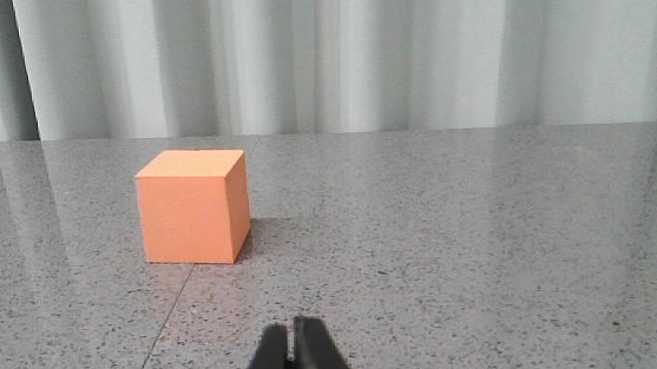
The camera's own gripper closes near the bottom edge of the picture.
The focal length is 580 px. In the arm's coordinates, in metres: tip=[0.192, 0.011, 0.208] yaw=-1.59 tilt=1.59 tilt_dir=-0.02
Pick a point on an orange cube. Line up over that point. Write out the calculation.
Orange cube: pixel (195, 205)
Going straight down, the gripper lands: below the picture
Offset right in the picture ≈ -0.066 m
Offset up in the picture ≈ 0.256 m
Picture right, in the arm's axes = (cos(yaw), sin(yaw)) = (cos(-1.59), sin(-1.59)) = (-0.019, -1.000)
Picture up, in the arm's axes = (-sin(yaw), cos(yaw)) = (1.000, -0.019)
Move = offset right × picture right + offset up × picture up = -0.066 × (-0.019, -1.000) + 0.256 × (1.000, -0.019) = (0.257, 0.061) m
Target = tip + move = (0.192, 0.011) + (0.257, 0.061) = (0.449, 0.072) m
Length of the move = √(0.257² + 0.061²) = 0.264 m
Lined up to begin with (within 0.02 m)? 0.264 ≥ 0.02, so no
